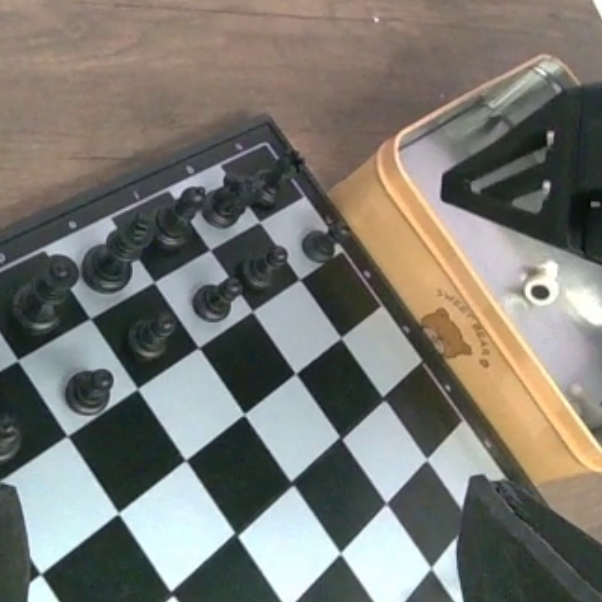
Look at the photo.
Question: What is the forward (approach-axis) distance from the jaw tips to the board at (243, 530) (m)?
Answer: 0.13

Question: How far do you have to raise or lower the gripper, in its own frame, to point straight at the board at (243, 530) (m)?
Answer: down 0.13

